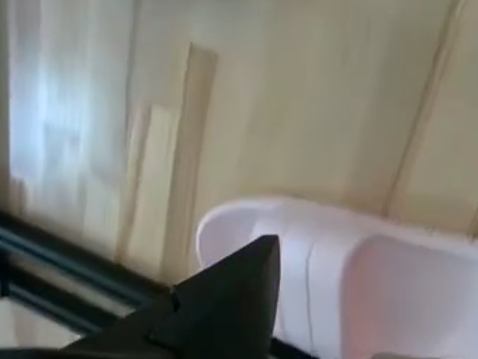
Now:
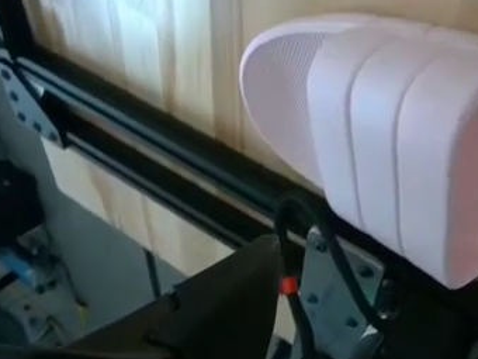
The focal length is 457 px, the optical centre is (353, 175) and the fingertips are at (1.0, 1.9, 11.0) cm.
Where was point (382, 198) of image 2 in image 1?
[299, 315]
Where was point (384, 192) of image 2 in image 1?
[301, 312]
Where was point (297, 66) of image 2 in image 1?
[243, 231]
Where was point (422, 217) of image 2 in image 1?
[326, 325]
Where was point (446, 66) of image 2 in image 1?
[332, 231]
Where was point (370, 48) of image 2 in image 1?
[289, 220]
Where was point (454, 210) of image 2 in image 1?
[345, 318]
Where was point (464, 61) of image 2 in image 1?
[342, 228]
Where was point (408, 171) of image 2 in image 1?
[315, 299]
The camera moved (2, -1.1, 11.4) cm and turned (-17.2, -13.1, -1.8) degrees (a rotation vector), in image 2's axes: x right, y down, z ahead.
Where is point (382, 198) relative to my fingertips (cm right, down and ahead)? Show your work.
Match in image 1: (299, 315)
Lens distortion: small
With the camera's turn undone = (299, 315) rotated by (17.2, 13.1, 1.8) degrees = (403, 173)
Disparity in y = 173 − 198 = -25 px
Pixels from centre = 173 − 175 = -2 px
Depth = (focal length × move down − pixels from centre × move ahead) / disparity = (457 × (-1.1) − (-2) × 11.4) / (-25) = (-502.7 − (-22.8)) / (-25) = -479.9 / (-25) = 19.2 cm
Right of the camera = (x − centre x) × depth / focal length = (382 − 353) × 19.2 / 457 = 1.2 cm
Down from the camera = (y − centre y) × depth / focal length = (198 − 175) × 19.2 / 457 = 1.0 cm
Offset = (right, down, depth) − fingertips = (1.2, 1.0, 19.2) − (1.0, 1.9, 11.0) = (0.2, -0.9, 8.2) cm
Between the fingers? no
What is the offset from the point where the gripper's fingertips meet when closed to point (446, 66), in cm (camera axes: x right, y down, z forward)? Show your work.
Match in image 1: (332, 231)
Lens distortion: small
With the camera's turn undone = (332, 231) rotated by (17.2, 13.1, 1.8) degrees = (439, 93)
Disparity in y = 93 − 66 = 27 px
Pixels from centre = 93 − 175 = -82 px
Depth = (focal length × move down − pixels from centre × move ahead) / disparity = (457 × (-1.1) − (-82) × 11.4) / 27 = (-502.7 − (-934.8)) / 27 = 432.1 / 27 = 16.0 cm
Right of the camera = (x − centre x) × depth / focal length = (446 − 353) × 16.0 / 457 = 3.3 cm
Down from the camera = (y − centre y) × depth / focal length = (66 − 175) × 16.0 / 457 = -3.8 cm
Offset = (right, down, depth) − fingertips = (3.3, -3.8, 16.0) − (1.0, 1.9, 11.0) = (2.3, -5.7, 5.0) cm
Between the fingers? no
